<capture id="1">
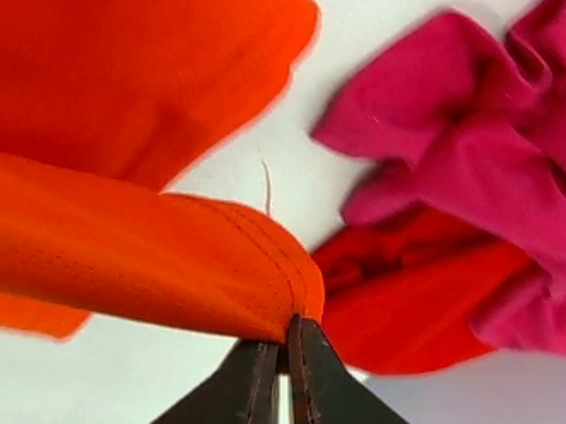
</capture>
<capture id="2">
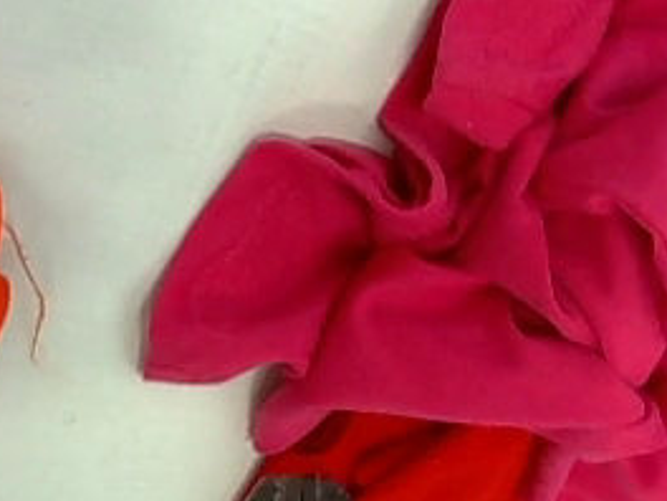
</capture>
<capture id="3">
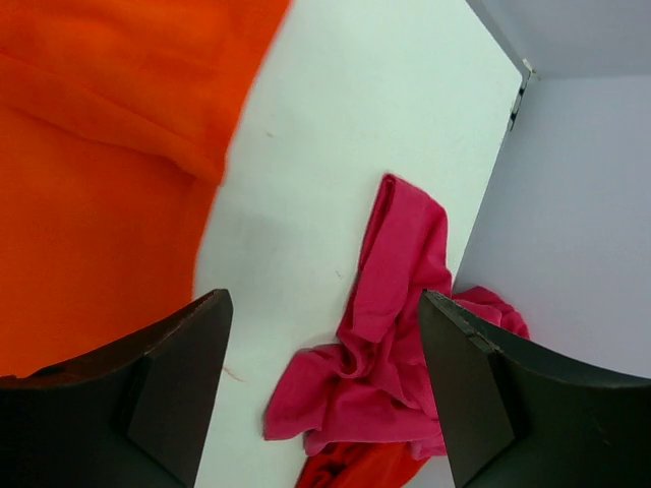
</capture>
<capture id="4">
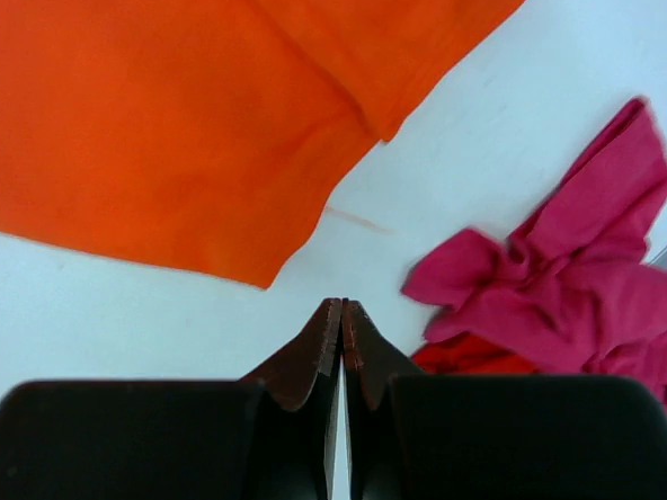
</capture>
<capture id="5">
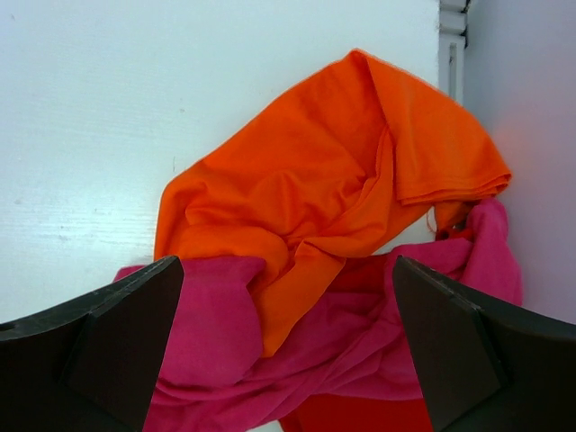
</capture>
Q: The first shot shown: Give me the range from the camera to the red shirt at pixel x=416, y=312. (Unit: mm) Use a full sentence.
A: The red shirt at pixel x=416, y=312 lies at roughly 323 millimetres from the camera.
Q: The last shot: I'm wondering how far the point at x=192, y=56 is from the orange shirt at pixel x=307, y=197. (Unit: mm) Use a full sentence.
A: Measured in 3D, the distance from the orange shirt at pixel x=307, y=197 to the point at x=192, y=56 is 188 millimetres.
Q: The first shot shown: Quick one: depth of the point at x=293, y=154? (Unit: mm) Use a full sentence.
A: The camera sees the point at x=293, y=154 at a depth of 268 millimetres.
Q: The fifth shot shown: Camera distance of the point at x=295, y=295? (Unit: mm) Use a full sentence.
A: The depth of the point at x=295, y=295 is 278 millimetres.
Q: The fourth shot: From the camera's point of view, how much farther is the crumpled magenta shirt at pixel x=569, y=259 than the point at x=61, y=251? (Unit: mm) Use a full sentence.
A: Behind the point at x=61, y=251, at a greater camera distance, sits the crumpled magenta shirt at pixel x=569, y=259, by 80 millimetres.
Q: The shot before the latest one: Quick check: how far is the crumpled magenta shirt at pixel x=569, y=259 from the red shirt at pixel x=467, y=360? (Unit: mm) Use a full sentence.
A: The 3D distance between the crumpled magenta shirt at pixel x=569, y=259 and the red shirt at pixel x=467, y=360 comes to 108 millimetres.
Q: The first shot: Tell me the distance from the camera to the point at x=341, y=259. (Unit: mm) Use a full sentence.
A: The distance between the lens and the point at x=341, y=259 is 313 millimetres.
